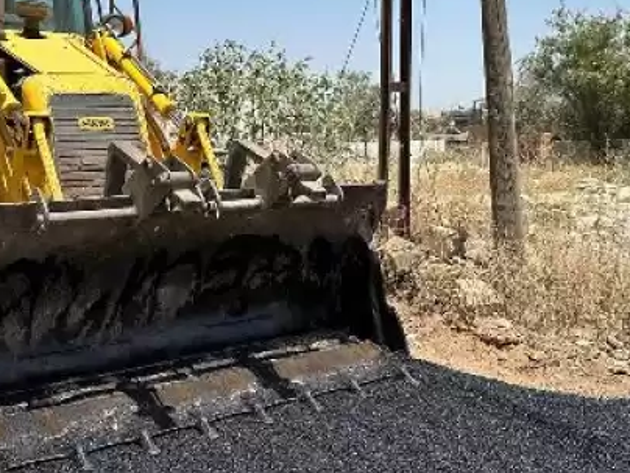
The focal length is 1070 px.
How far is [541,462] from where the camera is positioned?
464 cm

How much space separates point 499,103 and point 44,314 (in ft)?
14.1

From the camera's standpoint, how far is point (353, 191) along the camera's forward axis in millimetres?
5749

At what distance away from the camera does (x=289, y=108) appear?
12642 mm

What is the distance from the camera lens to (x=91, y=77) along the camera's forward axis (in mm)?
5937

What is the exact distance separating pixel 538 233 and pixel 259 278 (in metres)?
4.74

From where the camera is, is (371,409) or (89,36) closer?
(371,409)

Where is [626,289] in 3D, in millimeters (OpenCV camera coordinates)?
(2176, 370, 7460)

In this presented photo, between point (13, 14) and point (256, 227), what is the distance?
2218 mm

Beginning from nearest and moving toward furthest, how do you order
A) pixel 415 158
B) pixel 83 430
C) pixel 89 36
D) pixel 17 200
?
1. pixel 83 430
2. pixel 17 200
3. pixel 89 36
4. pixel 415 158

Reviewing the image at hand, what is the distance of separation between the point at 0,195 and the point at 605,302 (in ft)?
13.3

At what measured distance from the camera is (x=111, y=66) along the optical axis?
6525mm

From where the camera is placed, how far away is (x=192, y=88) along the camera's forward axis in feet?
42.5

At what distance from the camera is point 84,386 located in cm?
496

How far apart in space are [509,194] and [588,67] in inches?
504

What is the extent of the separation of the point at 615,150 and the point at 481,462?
646 inches

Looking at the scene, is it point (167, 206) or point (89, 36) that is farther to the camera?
point (89, 36)

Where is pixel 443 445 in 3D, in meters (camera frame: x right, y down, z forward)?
(0.58, 0.93, 4.82)

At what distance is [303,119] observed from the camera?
1273cm

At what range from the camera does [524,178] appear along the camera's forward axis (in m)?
15.6

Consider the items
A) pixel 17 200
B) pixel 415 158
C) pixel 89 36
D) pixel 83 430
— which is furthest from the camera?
pixel 415 158

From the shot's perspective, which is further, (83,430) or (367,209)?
(367,209)

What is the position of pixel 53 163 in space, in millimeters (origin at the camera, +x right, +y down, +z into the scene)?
(-1325, -373, 5462)
